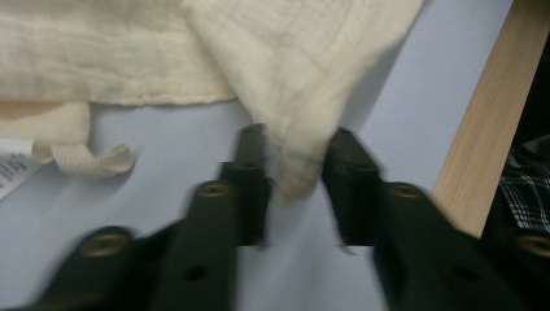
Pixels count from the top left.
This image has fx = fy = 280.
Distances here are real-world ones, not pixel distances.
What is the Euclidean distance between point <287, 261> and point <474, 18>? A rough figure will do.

Approximately 234 millimetres

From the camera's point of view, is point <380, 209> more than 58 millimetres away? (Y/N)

Y

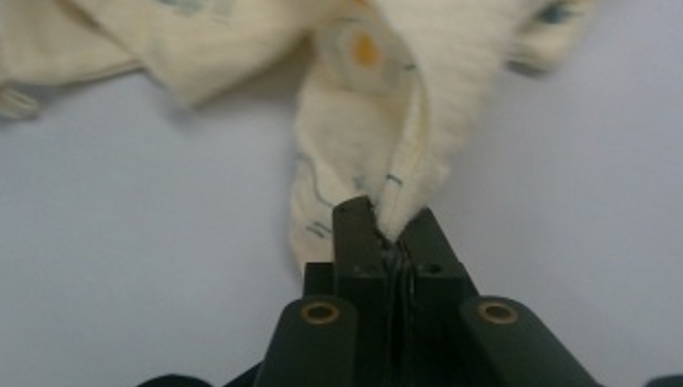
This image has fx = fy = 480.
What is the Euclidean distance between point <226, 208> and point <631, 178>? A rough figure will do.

Approximately 130 millimetres

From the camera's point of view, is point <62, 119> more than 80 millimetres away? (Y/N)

Y

